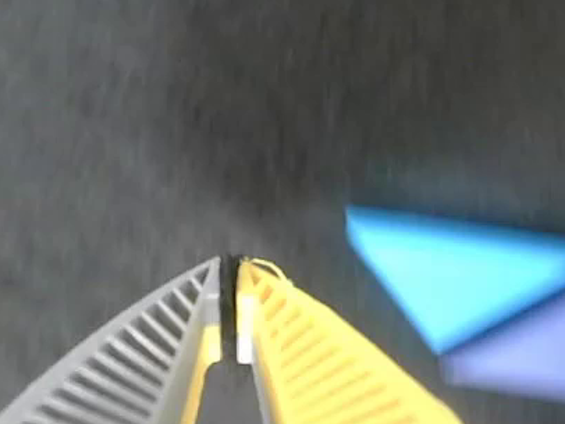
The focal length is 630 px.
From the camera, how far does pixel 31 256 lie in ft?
0.465

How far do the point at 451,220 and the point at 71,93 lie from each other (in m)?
0.081

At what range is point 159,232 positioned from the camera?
0.449ft

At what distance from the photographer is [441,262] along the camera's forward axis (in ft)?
0.437

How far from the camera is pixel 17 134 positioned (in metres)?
0.129

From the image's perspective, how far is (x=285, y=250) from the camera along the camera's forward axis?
0.443 feet

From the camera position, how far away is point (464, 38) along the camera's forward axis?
116mm

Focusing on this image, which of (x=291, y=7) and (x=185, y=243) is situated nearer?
(x=291, y=7)

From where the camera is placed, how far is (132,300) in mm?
145

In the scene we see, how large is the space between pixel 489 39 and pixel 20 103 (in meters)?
0.092

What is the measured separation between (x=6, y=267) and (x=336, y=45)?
89 millimetres

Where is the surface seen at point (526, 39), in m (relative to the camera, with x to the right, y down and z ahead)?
(0.044, -0.031, 0.115)

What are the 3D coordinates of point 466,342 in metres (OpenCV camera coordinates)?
(0.040, 0.028, 0.141)

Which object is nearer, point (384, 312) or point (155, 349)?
point (155, 349)

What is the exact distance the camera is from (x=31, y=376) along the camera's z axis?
15.6 centimetres

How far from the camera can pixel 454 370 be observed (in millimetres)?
145

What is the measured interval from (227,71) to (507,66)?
0.171ft

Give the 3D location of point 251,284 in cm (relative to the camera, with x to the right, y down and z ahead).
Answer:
(-0.6, 1.4, 12.6)

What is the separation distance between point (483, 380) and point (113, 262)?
0.087 m

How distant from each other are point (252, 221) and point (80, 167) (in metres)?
0.038

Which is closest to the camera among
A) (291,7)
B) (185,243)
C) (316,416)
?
(316,416)

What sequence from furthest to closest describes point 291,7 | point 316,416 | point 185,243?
point 185,243, point 291,7, point 316,416

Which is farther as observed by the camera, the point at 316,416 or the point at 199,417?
the point at 199,417
